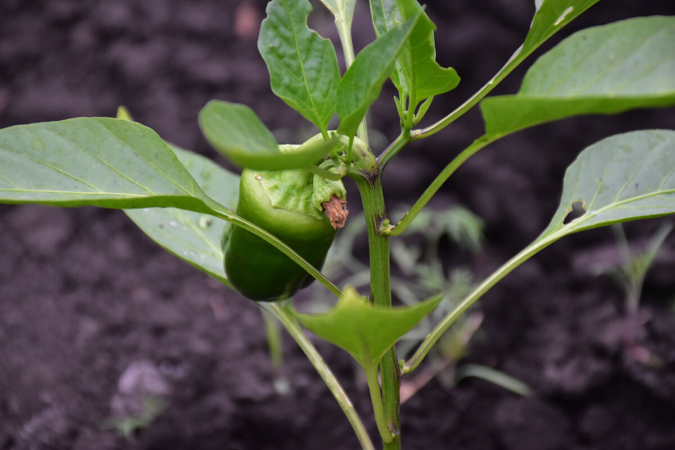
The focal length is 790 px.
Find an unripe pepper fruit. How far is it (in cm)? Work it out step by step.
Position in the image: (286, 223)
Edge pixels: (249, 297), (306, 171)
Apparent span = sqrt((306 - 249)^2 + (297 - 171)^2) = 138 px
Actual span: about 7.2 cm
Distance = focal length * actual span / apparent span = 790 * 7.2 / 138 = 41.2 cm
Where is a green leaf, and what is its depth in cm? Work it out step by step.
Position in the image: (365, 324)
Edge pixels: (304, 325), (432, 310)
Apparent span = sqrt((432 - 304)^2 + (325 - 310)^2) = 129 px
Actual span: about 5.2 cm
Distance = focal length * actual span / apparent span = 790 * 5.2 / 129 = 31.8 cm
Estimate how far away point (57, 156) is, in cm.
37.6
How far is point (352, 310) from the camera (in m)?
0.300
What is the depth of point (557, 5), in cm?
34.5
